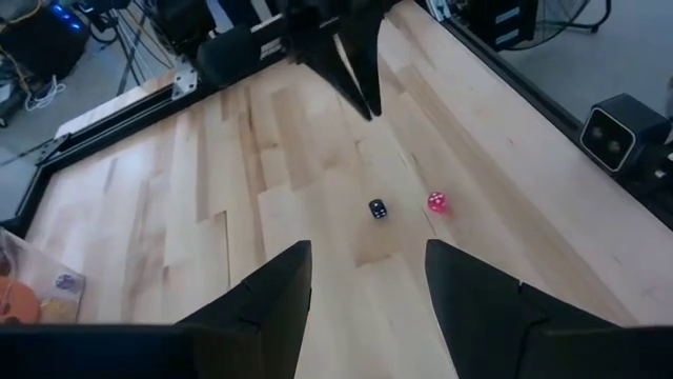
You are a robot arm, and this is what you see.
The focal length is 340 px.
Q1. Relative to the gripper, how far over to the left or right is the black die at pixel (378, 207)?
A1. right by 2.7 centimeters

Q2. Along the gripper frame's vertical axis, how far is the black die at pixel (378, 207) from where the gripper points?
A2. down by 7.2 centimeters

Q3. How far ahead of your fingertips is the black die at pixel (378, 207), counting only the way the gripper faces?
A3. 21.1 centimeters

